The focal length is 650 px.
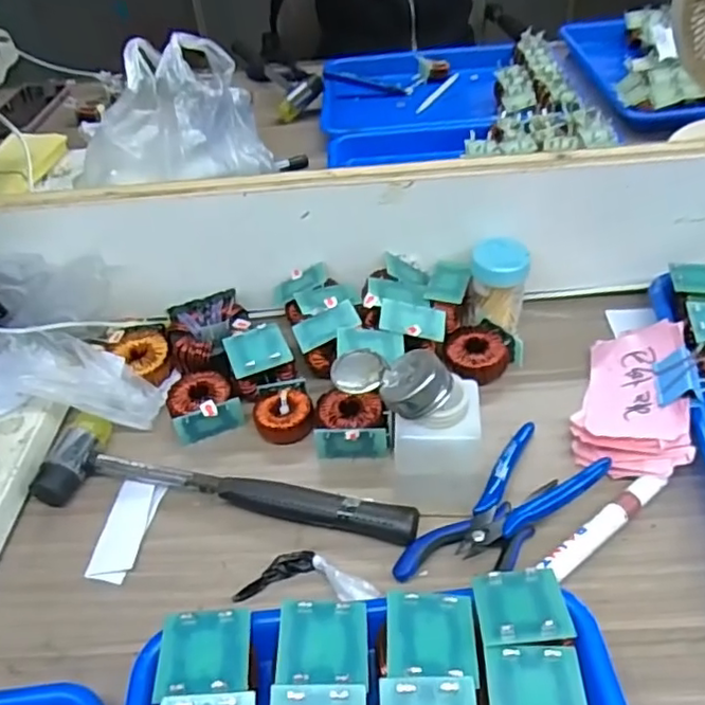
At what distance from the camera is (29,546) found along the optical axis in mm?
436

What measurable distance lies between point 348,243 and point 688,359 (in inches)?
10.64

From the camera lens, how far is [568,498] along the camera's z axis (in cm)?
41.3

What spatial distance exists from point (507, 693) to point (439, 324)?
26.9 cm

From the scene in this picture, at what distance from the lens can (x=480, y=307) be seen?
1.775ft

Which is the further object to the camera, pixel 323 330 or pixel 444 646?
pixel 323 330

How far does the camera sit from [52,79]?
1090mm

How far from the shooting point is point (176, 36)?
2.071 ft

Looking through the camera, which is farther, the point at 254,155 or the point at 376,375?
the point at 254,155

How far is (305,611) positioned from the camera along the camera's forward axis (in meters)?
0.34

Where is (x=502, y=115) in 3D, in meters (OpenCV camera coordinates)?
(0.178, -0.282, 0.774)

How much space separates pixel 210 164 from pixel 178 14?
1.52 meters

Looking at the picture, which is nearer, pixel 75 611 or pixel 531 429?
pixel 75 611

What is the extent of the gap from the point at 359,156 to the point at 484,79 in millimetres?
313

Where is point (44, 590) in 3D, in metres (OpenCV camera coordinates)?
(-0.197, 0.152, 0.415)

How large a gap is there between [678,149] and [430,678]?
0.42 m

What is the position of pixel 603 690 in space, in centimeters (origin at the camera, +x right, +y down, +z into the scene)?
(12.4, 16.6, 31.9)

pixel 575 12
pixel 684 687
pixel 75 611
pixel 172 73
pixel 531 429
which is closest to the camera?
pixel 684 687

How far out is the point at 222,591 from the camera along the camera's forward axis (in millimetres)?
405

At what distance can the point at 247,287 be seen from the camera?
22.19 inches

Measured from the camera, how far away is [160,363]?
1.728 ft

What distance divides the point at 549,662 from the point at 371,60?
35.54 inches

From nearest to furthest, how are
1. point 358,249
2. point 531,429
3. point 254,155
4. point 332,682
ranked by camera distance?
1. point 332,682
2. point 531,429
3. point 358,249
4. point 254,155
